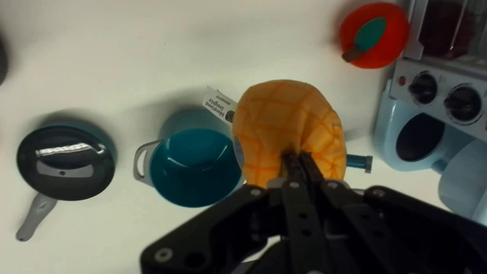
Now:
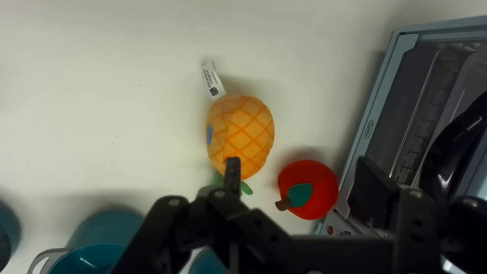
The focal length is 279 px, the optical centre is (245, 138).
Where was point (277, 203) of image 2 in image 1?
[342, 55]
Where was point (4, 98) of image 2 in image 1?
[55, 19]
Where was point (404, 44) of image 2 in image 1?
out of view
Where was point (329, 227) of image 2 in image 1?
[400, 78]
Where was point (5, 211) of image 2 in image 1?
[96, 129]
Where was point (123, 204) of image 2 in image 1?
[191, 103]
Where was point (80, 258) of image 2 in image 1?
[168, 157]
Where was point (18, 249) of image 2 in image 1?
[118, 162]
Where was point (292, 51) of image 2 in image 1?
out of view
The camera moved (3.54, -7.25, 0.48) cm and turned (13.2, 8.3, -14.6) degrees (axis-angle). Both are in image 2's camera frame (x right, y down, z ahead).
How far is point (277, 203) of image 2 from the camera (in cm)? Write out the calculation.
Match in image 1: (342, 55)
Lens distortion: small
With the camera's turn undone = (342, 55) rotated by (-13.2, -8.3, 14.6) degrees = (305, 143)
Disparity in y = 143 − 203 = -60 px
Pixels from centre = 143 − 138 = 5 px
Depth = (focal length × move down − pixels from centre × move ahead) / disparity = (279 × (-7.25) − 5 × 0.48) / (-60) = (-2022.75 − 2.4) / (-60) = -2025.15 / (-60) = 33.8 cm
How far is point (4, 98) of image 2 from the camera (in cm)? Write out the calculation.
Match in image 1: (55, 19)
Lens distortion: small
With the camera's turn undone = (55, 19) rotated by (-13.2, -8.3, 14.6) degrees = (41, 32)
Disparity in y = 32 − 98 = -66 px
Pixels from centre = 32 − 138 = -106 px
Depth = (focal length × move down − pixels from centre × move ahead) / disparity = (279 × (-7.25) − (-106) × 0.48) / (-66) = (-2022.75 − (-50.88)) / (-66) = -1971.87 / (-66) = 29.9 cm
